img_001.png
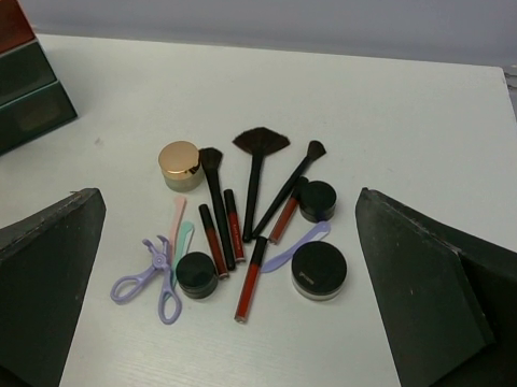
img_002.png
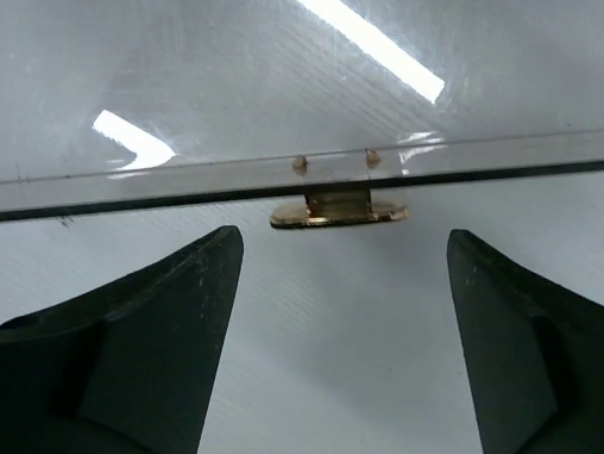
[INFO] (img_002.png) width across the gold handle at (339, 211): 18 millimeters
